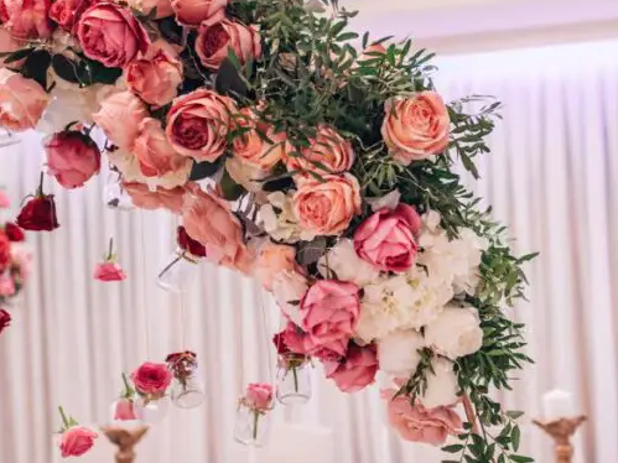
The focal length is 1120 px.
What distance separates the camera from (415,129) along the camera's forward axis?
1.52 metres

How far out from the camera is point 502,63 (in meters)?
5.79

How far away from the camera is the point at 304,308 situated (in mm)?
1543

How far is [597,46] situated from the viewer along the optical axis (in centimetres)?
554

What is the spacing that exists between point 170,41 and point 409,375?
23.4 inches

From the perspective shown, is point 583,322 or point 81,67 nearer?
point 81,67

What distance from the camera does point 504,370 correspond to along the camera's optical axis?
5.27ft

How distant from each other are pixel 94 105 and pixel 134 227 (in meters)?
4.68

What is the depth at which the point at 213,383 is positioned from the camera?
20.3 feet

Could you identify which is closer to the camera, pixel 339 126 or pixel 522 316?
pixel 339 126

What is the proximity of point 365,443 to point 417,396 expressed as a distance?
438 cm

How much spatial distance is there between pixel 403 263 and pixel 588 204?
171 inches

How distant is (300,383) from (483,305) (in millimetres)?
318

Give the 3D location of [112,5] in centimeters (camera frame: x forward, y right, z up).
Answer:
(156, -27, 31)

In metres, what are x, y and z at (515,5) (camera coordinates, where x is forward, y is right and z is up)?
(5.00, 0.92, 1.01)

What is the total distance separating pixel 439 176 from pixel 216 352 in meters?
4.68

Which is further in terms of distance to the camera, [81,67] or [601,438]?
[601,438]

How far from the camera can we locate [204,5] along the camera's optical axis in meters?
1.58

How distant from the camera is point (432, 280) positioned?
1.53m

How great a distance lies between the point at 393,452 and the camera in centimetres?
586

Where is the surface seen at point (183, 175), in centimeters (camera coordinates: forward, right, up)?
(162, -18, 8)
